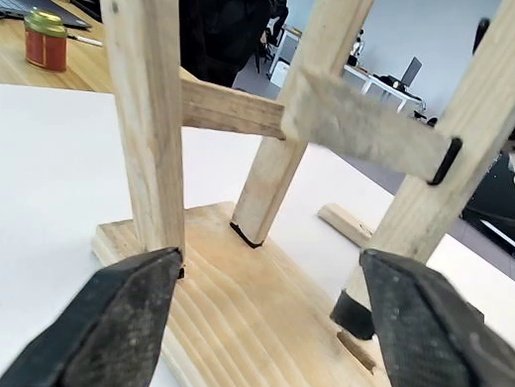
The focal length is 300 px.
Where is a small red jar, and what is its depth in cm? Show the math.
Position in the image: (47, 33)
Edges: (45, 12), (45, 67)
Span in pixels = 67 - 12 = 55 px
True span ~ 7.7 cm
Depth = focal length * true span / span in pixels = 300 * 7.7 / 55 = 42.0 cm
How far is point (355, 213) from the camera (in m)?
0.497
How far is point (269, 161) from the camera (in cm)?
24.8
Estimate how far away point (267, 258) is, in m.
0.275
